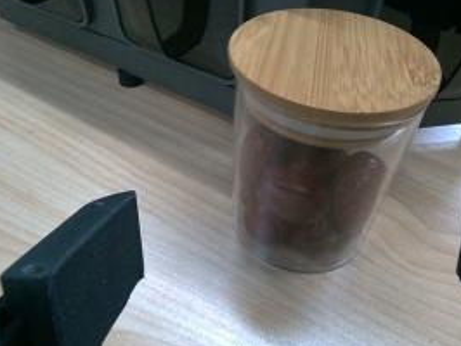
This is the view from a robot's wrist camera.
| the date jar seen at [337, 73] overall length | 0.092 metres |
| the date jar seen at [337, 73] physical width | 0.052 metres |
| camera range to the date jar seen at [337, 73] | 0.102 metres |
